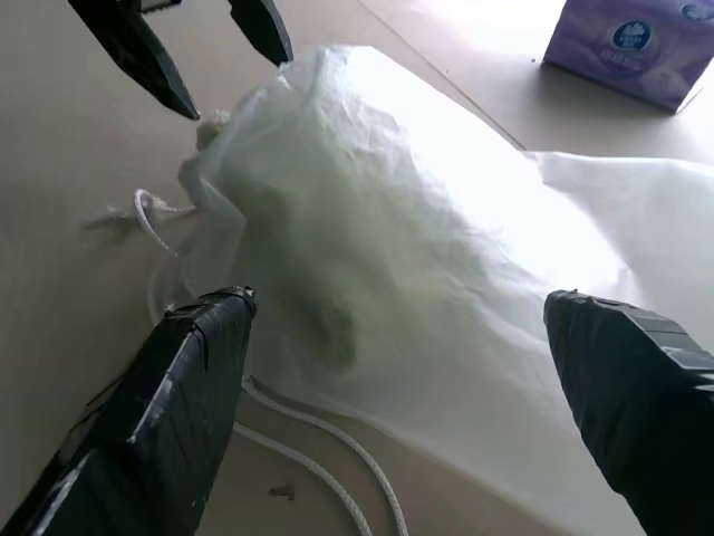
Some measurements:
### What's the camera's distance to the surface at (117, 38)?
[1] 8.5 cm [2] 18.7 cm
[2] 18.7 cm

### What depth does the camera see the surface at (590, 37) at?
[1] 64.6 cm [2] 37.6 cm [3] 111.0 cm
[2] 37.6 cm

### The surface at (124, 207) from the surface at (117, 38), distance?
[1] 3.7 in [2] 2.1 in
[1] 3.7 in

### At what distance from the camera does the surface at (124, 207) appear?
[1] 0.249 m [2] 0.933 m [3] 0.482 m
[1] 0.249 m

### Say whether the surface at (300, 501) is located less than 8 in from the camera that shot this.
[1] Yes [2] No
[1] Yes

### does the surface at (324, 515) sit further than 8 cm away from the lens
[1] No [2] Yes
[2] Yes

